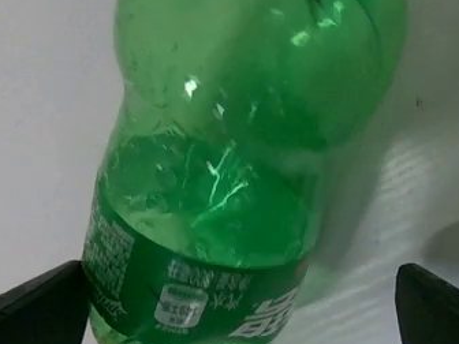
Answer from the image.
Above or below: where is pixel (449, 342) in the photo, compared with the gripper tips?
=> below
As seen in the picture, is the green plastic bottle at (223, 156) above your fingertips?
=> yes
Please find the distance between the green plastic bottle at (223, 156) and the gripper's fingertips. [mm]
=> 47
